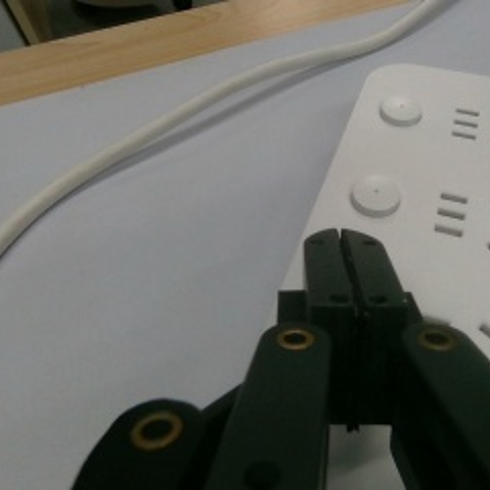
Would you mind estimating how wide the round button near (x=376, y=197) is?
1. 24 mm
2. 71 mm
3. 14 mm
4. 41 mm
3. 14 mm
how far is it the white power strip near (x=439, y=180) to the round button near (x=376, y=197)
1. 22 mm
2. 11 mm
1. 22 mm
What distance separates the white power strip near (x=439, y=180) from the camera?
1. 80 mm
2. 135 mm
2. 135 mm
